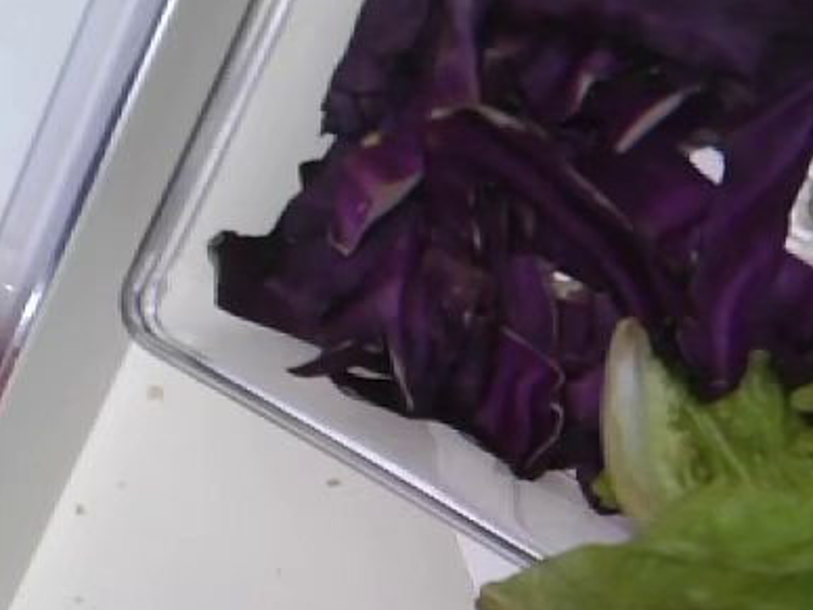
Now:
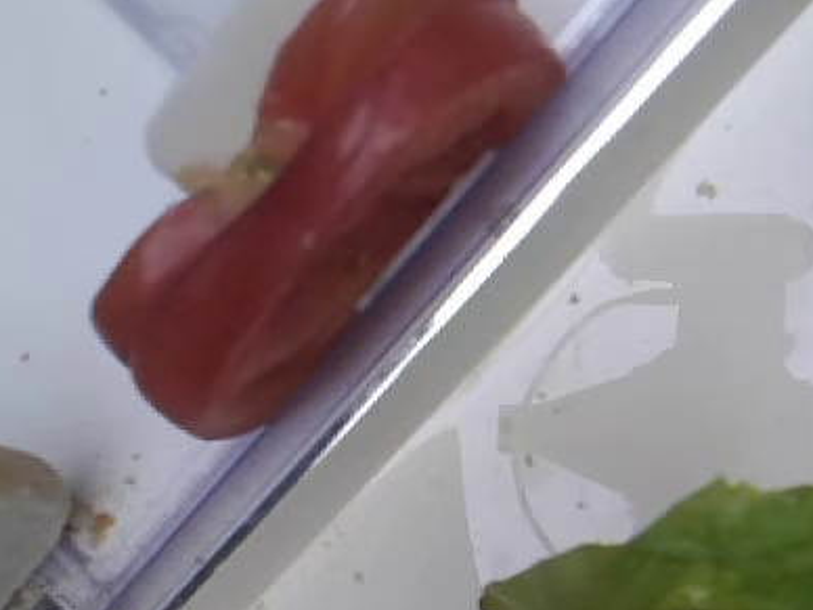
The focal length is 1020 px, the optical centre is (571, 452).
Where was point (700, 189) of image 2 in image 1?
[154, 390]
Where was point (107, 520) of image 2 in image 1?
out of view
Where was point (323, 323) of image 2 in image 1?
out of view
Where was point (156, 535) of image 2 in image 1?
out of view
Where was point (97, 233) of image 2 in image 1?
out of view
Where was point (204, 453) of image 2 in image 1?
out of view
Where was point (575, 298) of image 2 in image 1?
[82, 505]
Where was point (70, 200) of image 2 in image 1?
out of view
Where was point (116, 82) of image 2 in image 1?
out of view
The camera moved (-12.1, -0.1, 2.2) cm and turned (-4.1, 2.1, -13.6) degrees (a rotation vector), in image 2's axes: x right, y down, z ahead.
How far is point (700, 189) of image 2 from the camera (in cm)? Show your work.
Match in image 1: (154, 390)
Lens distortion: small
With the camera's turn undone = (154, 390) rotated by (4.1, -2.1, 13.6) degrees = (141, 212)
Shift in x = 141 - 700 = -559 px
Pixels from centre = 141 - 571 = -430 px
Depth = (focal length × move right - pixels from centre × move ahead) / shift = (1020 × (-12.1) - (-430) × 2.2) / (-559) = (-12342 - (-946)) / (-559) = -11396 / (-559) = 20.4 cm
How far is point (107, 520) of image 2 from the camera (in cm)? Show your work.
Match in image 1: out of view, so can't triangulate
Estimated depth ≈ 24.1 cm
